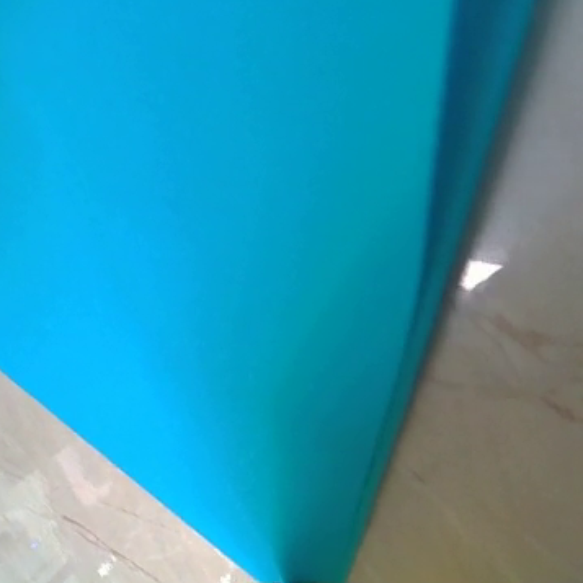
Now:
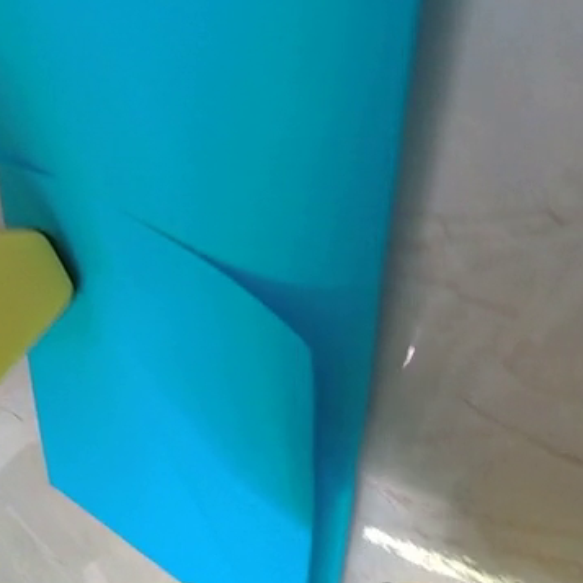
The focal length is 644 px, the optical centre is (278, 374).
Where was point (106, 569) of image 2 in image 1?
[38, 455]
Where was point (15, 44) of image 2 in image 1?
out of view
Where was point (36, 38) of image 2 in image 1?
out of view
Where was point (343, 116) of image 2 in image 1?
out of view
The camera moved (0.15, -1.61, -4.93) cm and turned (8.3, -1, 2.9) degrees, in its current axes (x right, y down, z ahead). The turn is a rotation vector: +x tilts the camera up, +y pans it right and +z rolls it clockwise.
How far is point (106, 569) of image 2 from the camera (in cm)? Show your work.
In image 1: (38, 455)
Lens distortion: small
With the camera's turn undone = (38, 455) rotated by (-8.3, 1, -2.9) degrees = (50, 564)
Disparity in x = 50 - 106 = -56 px
Pixels from centre = 50 - 278 = -228 px
Depth = (focal length * move right - pixels from centre * move ahead) / disparity = (644 * 0.15 - (-228) * (-4.93)) / (-56) = (96.6 - 1124.04) / (-56) = -1027.44 / (-56) = 18.3 cm
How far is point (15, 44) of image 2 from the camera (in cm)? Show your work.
In image 1: out of view, so can't triangulate
Depth: about 11.2 cm
